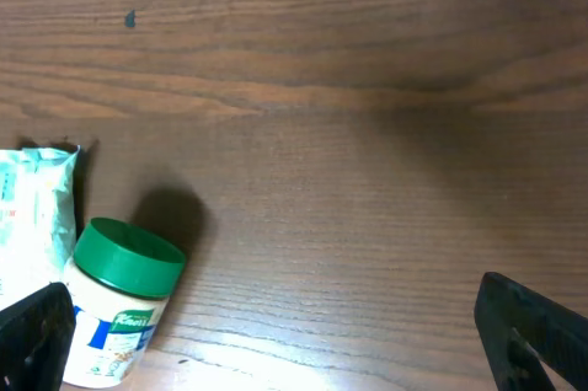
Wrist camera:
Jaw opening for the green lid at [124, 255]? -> 6.3 centimetres, roughly.
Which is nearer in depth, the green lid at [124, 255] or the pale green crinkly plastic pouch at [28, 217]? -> The green lid is nearer.
